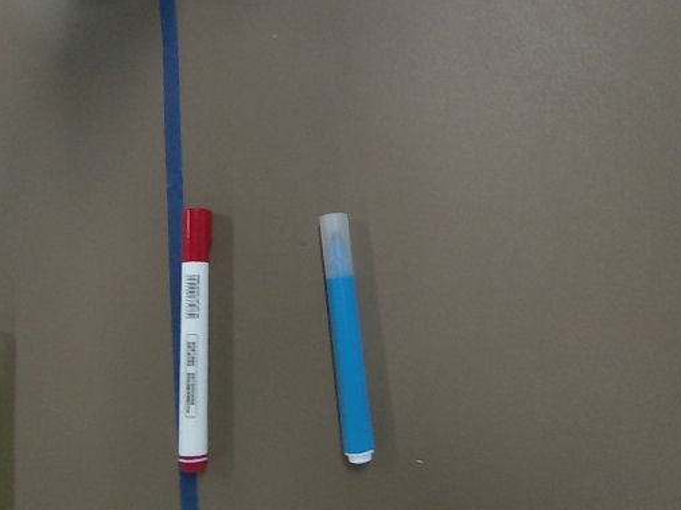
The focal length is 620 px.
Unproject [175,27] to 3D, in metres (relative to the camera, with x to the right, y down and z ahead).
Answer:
(-0.101, -0.140, 0.374)

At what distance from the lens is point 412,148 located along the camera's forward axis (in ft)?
1.152

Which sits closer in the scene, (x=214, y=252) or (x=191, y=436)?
(x=191, y=436)

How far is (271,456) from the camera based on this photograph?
13.50 inches

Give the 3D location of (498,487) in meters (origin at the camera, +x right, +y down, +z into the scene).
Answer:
(0.082, 0.120, 0.328)

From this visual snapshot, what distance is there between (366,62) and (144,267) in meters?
0.177

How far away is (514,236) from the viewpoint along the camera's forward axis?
340 millimetres

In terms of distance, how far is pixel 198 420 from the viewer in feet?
1.106

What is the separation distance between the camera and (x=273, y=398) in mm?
346

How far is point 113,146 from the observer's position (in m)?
0.372

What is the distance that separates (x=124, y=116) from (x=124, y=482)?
214 mm

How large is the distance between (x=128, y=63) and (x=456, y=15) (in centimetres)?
20.0

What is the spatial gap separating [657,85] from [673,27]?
0.034m

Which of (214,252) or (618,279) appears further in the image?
(214,252)

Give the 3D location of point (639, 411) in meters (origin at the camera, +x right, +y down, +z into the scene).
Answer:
(0.153, 0.080, 0.324)

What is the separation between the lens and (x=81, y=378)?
360 millimetres

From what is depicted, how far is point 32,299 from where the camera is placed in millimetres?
368

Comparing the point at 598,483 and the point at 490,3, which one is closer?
the point at 598,483

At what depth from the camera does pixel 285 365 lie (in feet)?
1.138

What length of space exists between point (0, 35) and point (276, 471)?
321 mm

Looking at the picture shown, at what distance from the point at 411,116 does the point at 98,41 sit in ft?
0.660
